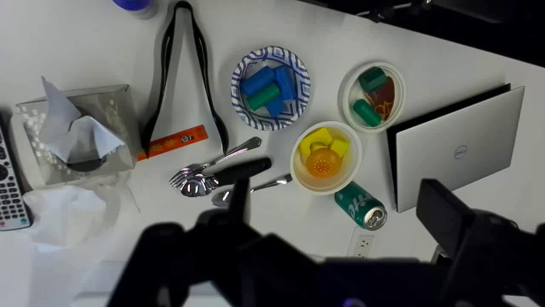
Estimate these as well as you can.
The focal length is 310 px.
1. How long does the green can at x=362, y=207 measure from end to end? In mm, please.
112 mm
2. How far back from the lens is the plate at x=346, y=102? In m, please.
0.643 m
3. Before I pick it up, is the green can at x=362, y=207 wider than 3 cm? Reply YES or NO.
YES
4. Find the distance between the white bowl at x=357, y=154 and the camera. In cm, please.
64.0 cm
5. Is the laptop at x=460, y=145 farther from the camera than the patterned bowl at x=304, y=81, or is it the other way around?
The laptop
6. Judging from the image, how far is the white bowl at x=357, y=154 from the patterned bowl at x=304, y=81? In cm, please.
18.6 cm
